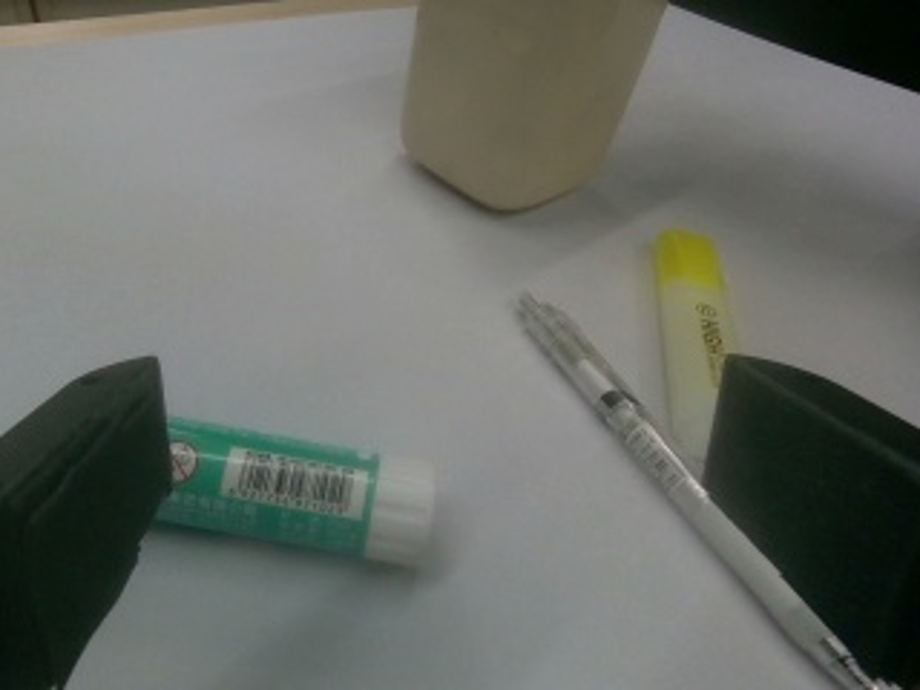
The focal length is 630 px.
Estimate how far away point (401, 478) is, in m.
0.146
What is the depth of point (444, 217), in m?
0.278
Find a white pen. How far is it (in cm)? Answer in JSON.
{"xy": [656, 461], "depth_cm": 18.2}
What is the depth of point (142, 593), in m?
0.147
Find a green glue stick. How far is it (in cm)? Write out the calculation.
Pixel: (291, 493)
Opposite edges: (288, 543), (306, 444)
Apparent size = √((306 - 288)² + (543 - 444)²) = 101 px
True size ≈ 2.3 cm
Distance = focal length · true size / apparent size = 630 · 2.3 / 101 = 14.3 cm
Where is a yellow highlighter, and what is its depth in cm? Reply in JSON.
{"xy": [691, 337], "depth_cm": 21.4}
